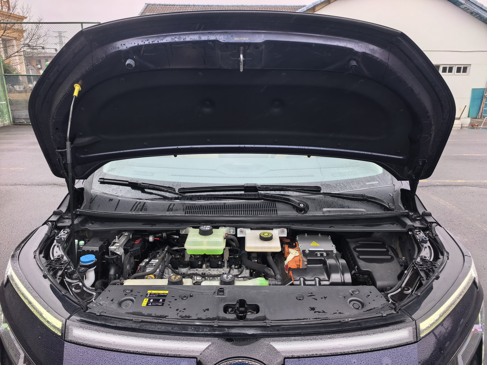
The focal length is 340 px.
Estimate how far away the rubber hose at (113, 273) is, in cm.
120.0
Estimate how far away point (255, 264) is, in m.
1.162
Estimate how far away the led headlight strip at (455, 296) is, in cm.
107.1
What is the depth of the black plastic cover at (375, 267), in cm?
134.9
